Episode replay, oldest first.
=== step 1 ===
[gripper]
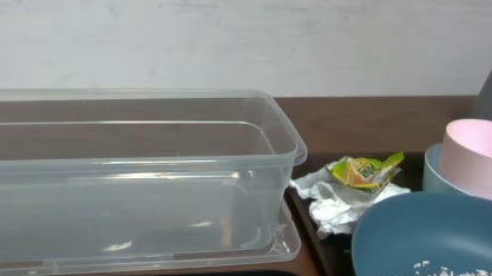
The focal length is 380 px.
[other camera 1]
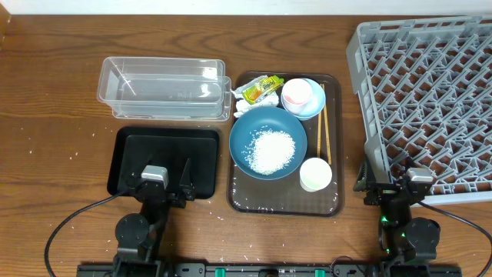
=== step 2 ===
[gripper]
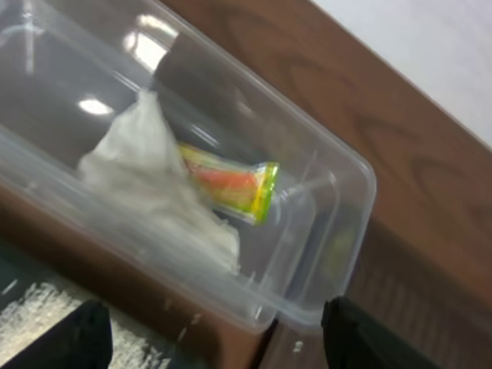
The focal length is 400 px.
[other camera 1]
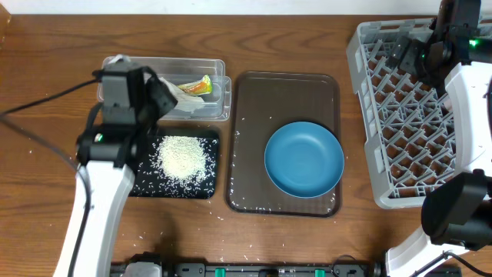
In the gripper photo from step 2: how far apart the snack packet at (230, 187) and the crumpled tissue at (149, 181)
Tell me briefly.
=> Best guess: 7.9 cm.
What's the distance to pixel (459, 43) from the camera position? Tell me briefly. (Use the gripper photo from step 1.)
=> 67.6 cm, roughly.
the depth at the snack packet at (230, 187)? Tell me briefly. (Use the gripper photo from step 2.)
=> Maybe 34.5 cm.
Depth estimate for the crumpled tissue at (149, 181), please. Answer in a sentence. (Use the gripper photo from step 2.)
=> It's 28.9 cm away.
